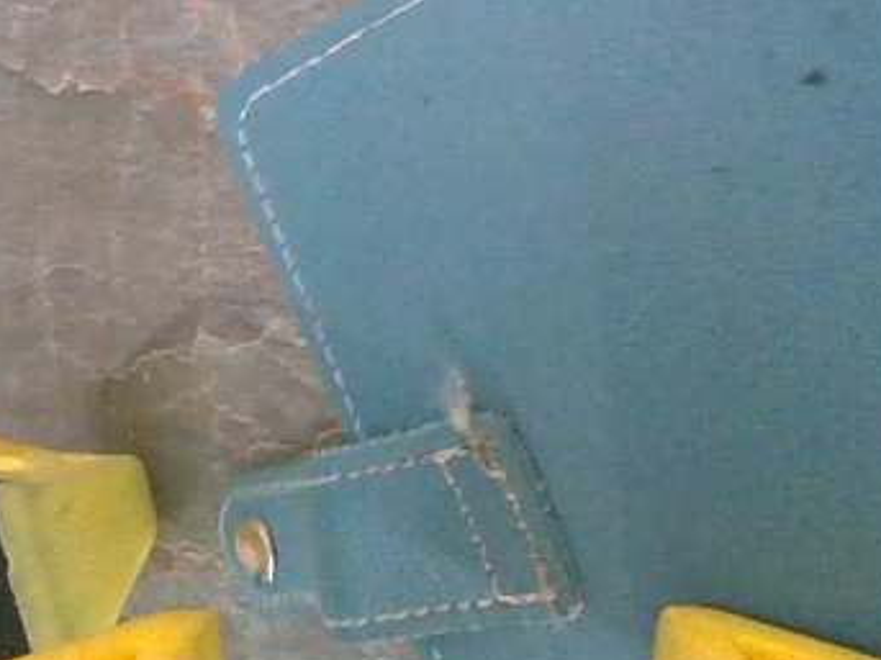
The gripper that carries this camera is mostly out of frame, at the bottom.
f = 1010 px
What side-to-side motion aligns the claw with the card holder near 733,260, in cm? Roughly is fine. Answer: Right by 3 cm
